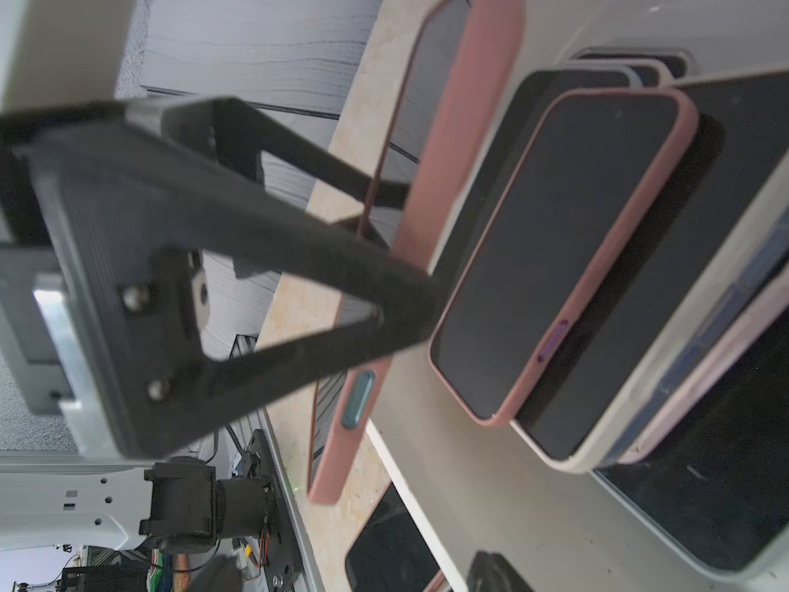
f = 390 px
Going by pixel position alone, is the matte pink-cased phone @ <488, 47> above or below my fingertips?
above
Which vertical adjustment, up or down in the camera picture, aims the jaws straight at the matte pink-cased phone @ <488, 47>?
up
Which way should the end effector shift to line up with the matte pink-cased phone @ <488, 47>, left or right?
right
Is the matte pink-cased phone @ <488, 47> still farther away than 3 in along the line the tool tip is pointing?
no
